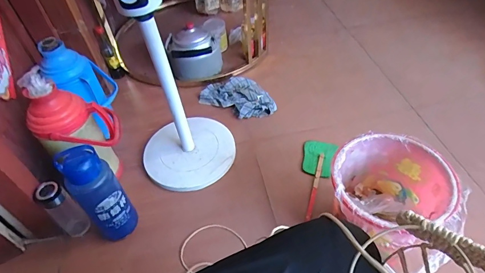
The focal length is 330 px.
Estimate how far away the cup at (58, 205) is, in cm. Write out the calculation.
Edges: (38, 185), (86, 232)
Physical size ≈ 17.8 cm
Size in pixels = √((86 - 38)² + (232 - 185)²) = 67 px
Distance = focal length · physical size / size in pixels = 330 · 17.8 / 67 = 87.7 cm
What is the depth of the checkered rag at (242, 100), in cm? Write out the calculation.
Edges: (208, 84), (276, 111)
Physical size ≈ 27.6 cm
Size in pixels = √((276 - 208)² + (111 - 84)²) = 73 px
Distance = focal length · physical size / size in pixels = 330 · 27.6 / 73 = 124.8 cm
